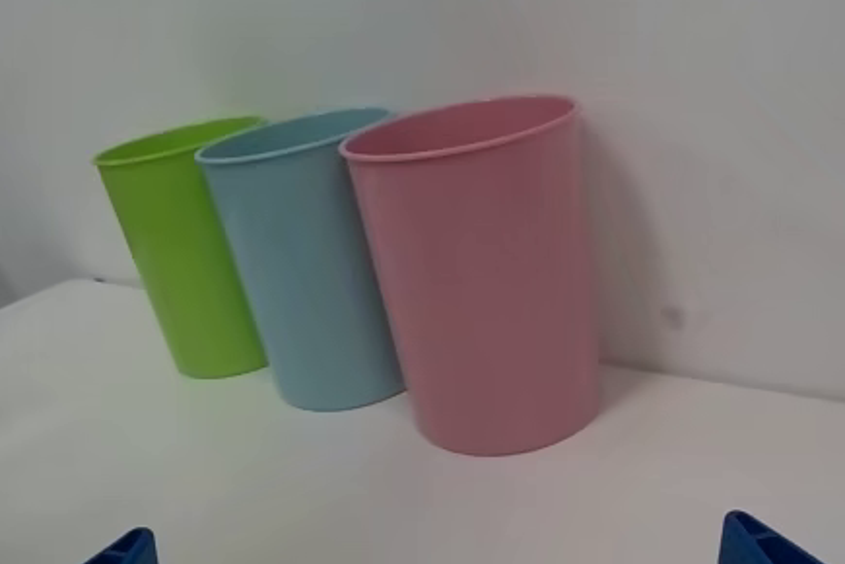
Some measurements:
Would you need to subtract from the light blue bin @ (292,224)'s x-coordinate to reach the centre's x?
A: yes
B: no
B

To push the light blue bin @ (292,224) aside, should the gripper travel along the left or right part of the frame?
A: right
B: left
B

